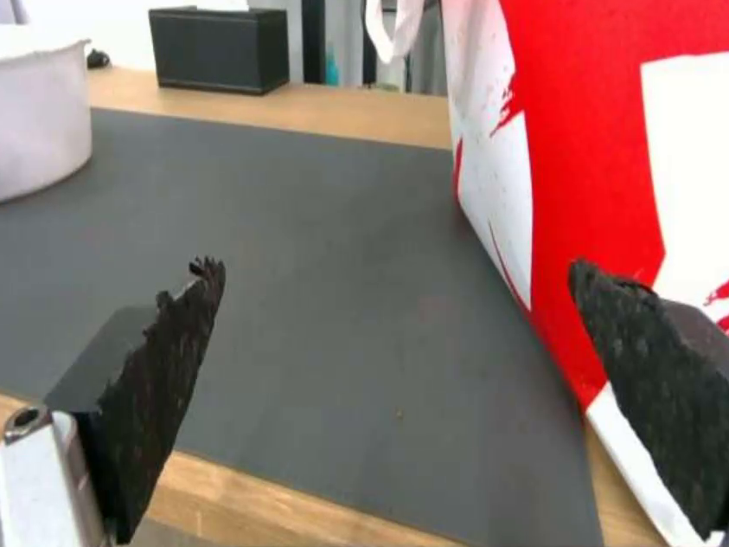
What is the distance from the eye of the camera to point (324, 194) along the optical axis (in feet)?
1.383

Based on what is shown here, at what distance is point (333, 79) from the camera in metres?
1.066

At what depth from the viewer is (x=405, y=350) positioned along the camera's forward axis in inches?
10.18

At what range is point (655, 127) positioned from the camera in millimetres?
136

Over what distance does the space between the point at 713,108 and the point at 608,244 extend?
0.149ft

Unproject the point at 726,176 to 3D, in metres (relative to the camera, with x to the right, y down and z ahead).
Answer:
(0.109, -0.022, 0.126)

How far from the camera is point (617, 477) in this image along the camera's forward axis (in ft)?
0.637

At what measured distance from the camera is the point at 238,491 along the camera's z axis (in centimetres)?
19.1

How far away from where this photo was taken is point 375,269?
325 mm

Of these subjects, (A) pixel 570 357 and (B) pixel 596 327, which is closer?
(B) pixel 596 327

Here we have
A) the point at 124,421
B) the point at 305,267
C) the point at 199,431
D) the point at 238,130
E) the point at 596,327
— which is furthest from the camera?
the point at 238,130

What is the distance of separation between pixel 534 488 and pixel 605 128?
120mm

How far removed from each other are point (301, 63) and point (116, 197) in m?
0.648

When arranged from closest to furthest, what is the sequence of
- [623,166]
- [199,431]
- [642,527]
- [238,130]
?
[623,166], [642,527], [199,431], [238,130]

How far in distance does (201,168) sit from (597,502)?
1.397ft

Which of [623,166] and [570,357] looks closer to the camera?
[623,166]

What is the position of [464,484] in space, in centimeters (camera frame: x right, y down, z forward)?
(4.6, 7.3, 19.3)

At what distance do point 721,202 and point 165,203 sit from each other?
402 mm

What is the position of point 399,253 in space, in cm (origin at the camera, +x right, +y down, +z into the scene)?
(2.8, -1.2, 34.4)

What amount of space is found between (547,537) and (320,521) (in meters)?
0.096

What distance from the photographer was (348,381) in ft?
0.784

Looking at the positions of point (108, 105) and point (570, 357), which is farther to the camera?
point (108, 105)

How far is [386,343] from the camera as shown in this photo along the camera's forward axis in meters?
0.263
